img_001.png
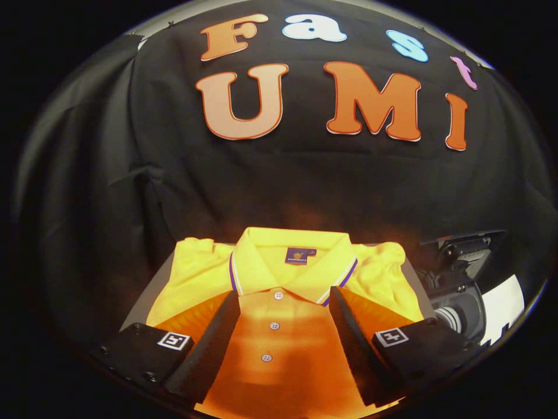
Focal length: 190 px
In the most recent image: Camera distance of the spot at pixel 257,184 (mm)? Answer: 689 millimetres
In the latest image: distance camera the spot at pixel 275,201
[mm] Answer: 718 millimetres
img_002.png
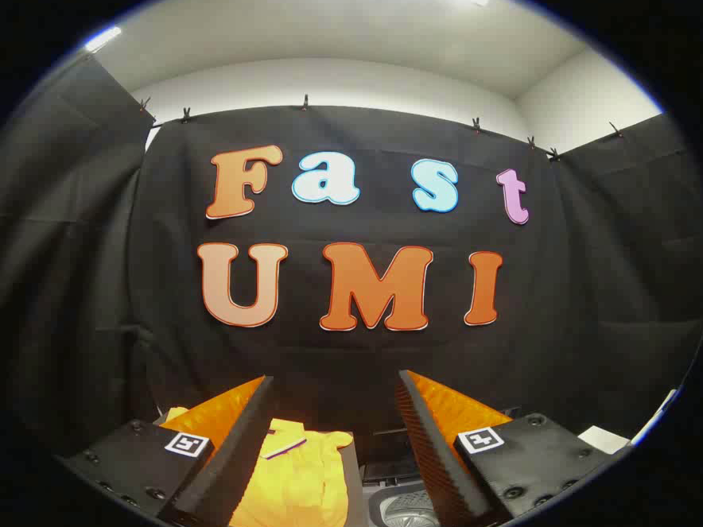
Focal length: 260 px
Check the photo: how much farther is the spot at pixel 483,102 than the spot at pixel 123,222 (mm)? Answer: 431 millimetres
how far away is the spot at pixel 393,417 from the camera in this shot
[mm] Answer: 810 millimetres
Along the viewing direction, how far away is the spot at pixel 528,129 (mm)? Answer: 1139 millimetres
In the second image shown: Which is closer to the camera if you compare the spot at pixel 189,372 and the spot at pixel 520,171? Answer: The spot at pixel 189,372
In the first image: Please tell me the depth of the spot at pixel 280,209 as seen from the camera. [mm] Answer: 735 millimetres
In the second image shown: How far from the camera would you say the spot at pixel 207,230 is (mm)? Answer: 783 millimetres
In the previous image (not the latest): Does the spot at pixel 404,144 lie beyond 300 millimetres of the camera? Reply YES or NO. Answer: YES
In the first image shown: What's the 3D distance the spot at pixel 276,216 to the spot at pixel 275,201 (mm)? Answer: 78 millimetres
